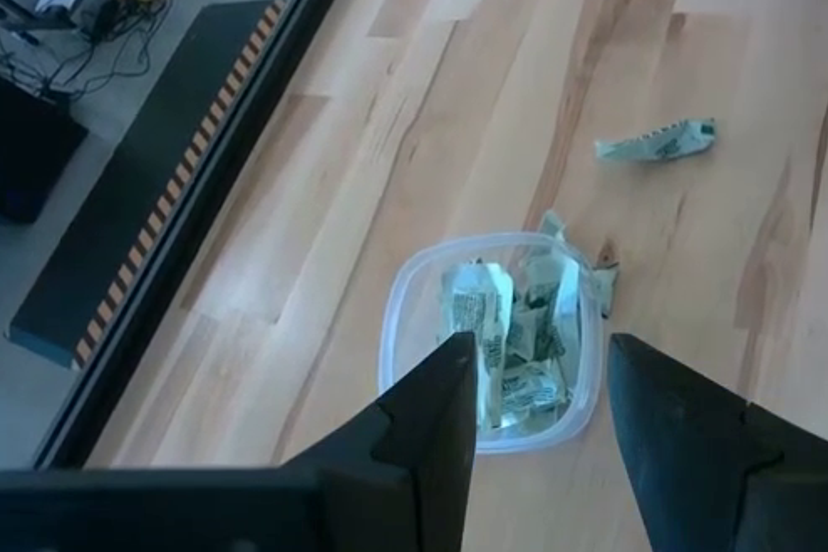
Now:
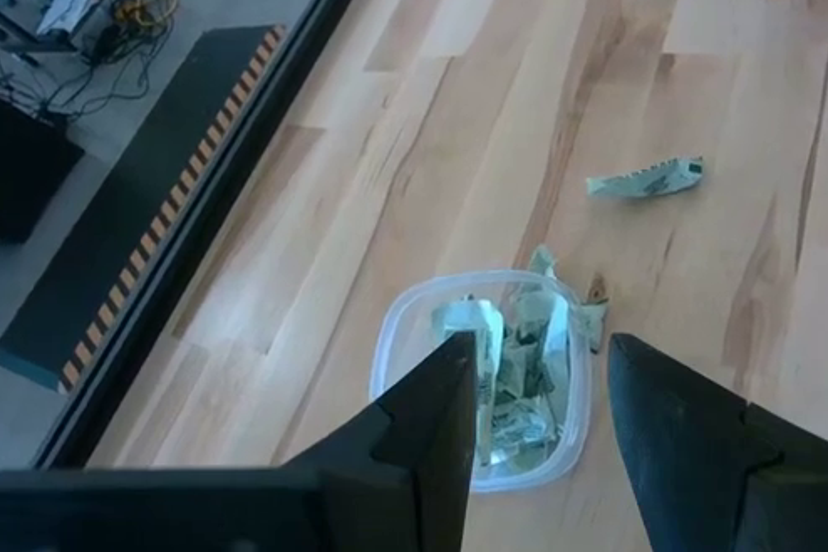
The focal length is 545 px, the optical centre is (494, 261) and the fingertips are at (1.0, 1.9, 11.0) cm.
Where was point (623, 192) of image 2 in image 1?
[633, 155]
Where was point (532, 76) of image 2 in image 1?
[539, 39]
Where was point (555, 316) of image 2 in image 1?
[565, 279]
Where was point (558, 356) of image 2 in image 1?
[569, 319]
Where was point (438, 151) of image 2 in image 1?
[443, 118]
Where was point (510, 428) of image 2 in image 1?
[520, 392]
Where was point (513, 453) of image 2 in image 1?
[523, 417]
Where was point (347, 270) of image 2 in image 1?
[354, 240]
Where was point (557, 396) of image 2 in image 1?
[568, 360]
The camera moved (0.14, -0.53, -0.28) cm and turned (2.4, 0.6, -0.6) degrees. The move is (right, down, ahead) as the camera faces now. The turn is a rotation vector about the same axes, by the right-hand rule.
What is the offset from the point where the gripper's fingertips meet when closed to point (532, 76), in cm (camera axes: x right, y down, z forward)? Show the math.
In image 1: (539, 39)
Lens distortion: small
With the camera's turn undone = (539, 39) rotated by (-2.4, -0.6, 0.6) degrees = (535, 66)
Disparity in y = 66 - 76 = -10 px
Pixels from centre = 66 - 261 = -195 px
Depth = (focal length · move down - pixels from centre · move ahead) / disparity = (545 · (-0.53) - (-195) · (-0.28)) / (-10) = (-288.85 - 54.6) / (-10) = -343.45 / (-10) = 34.3 cm
Right of the camera = (x - centre x) · depth / focal length = (532 - 494) · 34.3 / 545 = 2.4 cm
Down from the camera = (y - centre y) · depth / focal length = (76 - 261) · 34.3 / 545 = -11.6 cm
Offset = (right, down, depth) - fingertips = (2.4, -11.6, 34.3) - (1.0, 1.9, 11.0) = (1.4, -13.5, 23.3) cm
Would closing now pinch that exact spot? no
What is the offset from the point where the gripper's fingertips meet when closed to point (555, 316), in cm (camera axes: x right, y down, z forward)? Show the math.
In image 1: (565, 279)
Lens distortion: small
With the camera's turn undone = (565, 279) rotated by (-2.4, -0.6, 0.6) degrees = (559, 303)
Disparity in y = 303 - 316 = -13 px
Pixels from centre = 303 - 261 = 42 px
Depth = (focal length · move down - pixels from centre · move ahead) / disparity = (545 · (-0.53) - 42 · (-0.28)) / (-13) = (-288.85 - (-11.76)) / (-13) = -277.09 / (-13) = 21.3 cm
Right of the camera = (x - centre x) · depth / focal length = (555 - 494) · 21.3 / 545 = 2.4 cm
Down from the camera = (y - centre y) · depth / focal length = (316 - 261) · 21.3 / 545 = 2.1 cm
Offset = (right, down, depth) - fingertips = (2.4, 2.1, 21.3) - (1.0, 1.9, 11.0) = (1.4, 0.2, 10.3) cm
Would closing now pinch that exact spot? no
